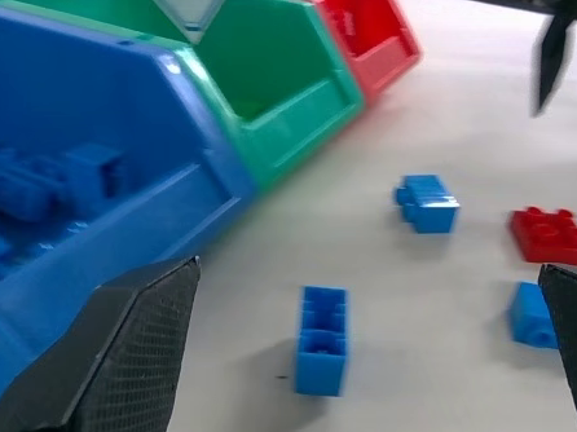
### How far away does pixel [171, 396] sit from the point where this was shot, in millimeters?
~86 mm.

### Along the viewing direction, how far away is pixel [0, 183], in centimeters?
~23.5 cm.

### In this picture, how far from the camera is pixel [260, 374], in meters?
~0.176 m.

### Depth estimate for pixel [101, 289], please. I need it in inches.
~3.1 in.

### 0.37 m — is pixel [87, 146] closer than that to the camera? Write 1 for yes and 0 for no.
1

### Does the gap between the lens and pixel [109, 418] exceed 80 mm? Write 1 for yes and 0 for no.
0

